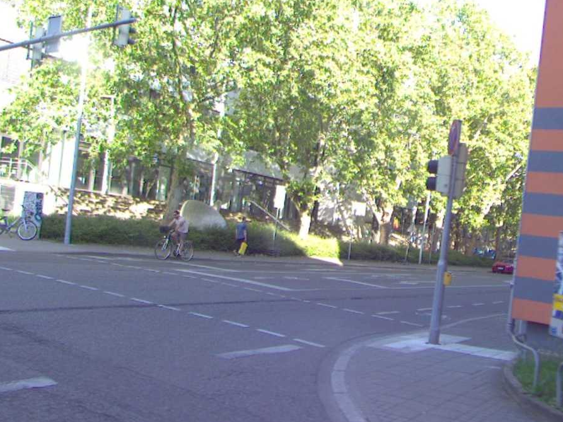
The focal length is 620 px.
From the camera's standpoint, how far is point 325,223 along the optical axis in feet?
180

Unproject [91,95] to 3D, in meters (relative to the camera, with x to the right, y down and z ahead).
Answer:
(-7.69, -4.53, 26.95)

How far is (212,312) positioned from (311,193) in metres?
24.5

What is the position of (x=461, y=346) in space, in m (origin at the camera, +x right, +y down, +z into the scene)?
(2.96, 2.14, 9.84)

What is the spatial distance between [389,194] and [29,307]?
1343 inches

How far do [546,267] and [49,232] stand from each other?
1896 centimetres

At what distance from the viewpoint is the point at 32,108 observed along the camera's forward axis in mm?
26631

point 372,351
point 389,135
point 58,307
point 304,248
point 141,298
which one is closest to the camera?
point 372,351

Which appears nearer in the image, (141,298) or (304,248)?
(141,298)

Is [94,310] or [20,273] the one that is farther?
[20,273]

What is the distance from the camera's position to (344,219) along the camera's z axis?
2126 inches

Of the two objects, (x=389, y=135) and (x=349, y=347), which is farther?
(x=389, y=135)

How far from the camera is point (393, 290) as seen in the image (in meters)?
19.9

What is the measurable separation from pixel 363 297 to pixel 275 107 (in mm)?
19098

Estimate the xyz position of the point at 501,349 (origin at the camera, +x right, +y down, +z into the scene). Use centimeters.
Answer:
(364, 220, 983)

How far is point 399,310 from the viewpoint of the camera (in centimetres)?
1451

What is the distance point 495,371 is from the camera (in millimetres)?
7766

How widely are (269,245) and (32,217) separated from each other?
40.0 feet

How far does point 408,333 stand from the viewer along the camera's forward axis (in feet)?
36.7

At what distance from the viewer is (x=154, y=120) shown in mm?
27119

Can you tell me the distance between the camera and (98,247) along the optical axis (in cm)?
2385

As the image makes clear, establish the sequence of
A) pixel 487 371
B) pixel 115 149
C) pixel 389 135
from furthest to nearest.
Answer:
pixel 389 135
pixel 115 149
pixel 487 371

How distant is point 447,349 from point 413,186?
39.8 metres
